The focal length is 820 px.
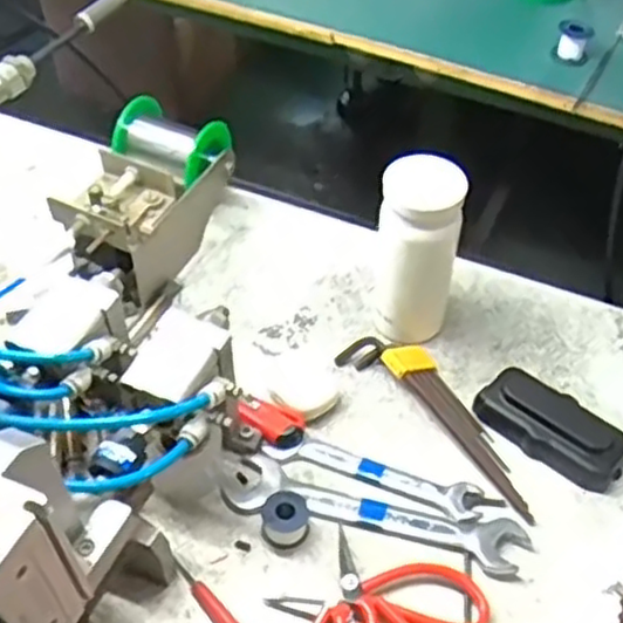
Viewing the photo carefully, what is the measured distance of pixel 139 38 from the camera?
1.712 metres

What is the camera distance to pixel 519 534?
51.3cm

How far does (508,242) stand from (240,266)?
917 mm

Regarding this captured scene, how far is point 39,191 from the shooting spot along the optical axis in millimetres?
751

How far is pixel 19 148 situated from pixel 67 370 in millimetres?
349

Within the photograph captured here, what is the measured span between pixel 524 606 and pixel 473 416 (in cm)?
14.2

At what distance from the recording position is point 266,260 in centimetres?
68.3

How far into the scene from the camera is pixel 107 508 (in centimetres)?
42.8

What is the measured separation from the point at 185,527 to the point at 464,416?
207 millimetres

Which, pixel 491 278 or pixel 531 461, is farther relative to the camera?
pixel 491 278

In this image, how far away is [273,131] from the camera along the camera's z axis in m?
1.902

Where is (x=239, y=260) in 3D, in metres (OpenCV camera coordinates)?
(-0.058, -0.041, 0.681)

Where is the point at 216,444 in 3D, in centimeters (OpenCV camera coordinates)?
(-6.2, 8.8, 54.2)

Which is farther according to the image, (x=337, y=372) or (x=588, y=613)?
(x=337, y=372)

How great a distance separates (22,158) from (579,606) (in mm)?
596

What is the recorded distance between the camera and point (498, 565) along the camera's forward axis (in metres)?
0.500

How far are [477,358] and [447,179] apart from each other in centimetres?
14.6

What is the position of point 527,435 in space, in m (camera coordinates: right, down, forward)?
(0.150, 0.086, 0.556)

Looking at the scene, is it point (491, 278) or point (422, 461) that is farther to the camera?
point (491, 278)

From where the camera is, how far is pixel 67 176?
2.502 ft

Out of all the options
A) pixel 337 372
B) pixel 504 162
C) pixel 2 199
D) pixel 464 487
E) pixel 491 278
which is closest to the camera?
pixel 464 487

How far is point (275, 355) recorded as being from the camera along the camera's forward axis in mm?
618

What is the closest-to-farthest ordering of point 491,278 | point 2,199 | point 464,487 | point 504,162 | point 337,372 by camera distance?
point 464,487, point 337,372, point 491,278, point 2,199, point 504,162
